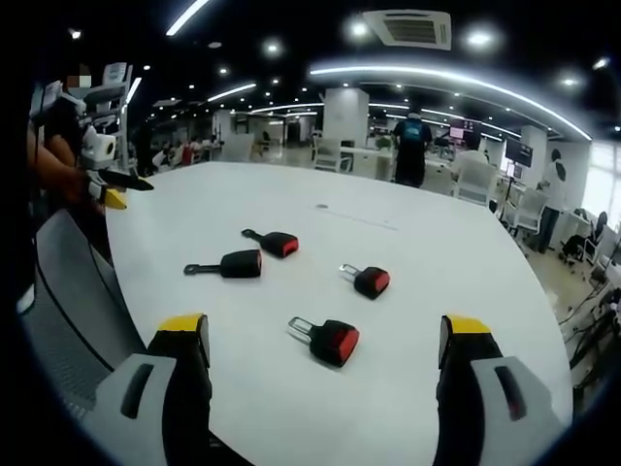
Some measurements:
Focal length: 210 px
Input: Say which is more distant from the camera: pixel (332, 309) or pixel (261, 179).
(a) pixel (261, 179)
(b) pixel (332, 309)
Output: a
Input: Pixel (378, 359) or pixel (367, 171): which one is nearer the camera?
(a) pixel (367, 171)
(b) pixel (378, 359)
Output: b
Input: Say the depth of pixel (284, 369).
(a) 19 cm
(b) 11 cm
Output: a
Input: Pixel (464, 189) or pixel (328, 381), farther from camera?
(a) pixel (328, 381)
(b) pixel (464, 189)
Output: b
Input: How far is it from pixel (284, 369) over to pixel (332, 309)?
(a) 34 cm
(b) 12 cm
(c) 17 cm
(d) 24 cm
Output: b
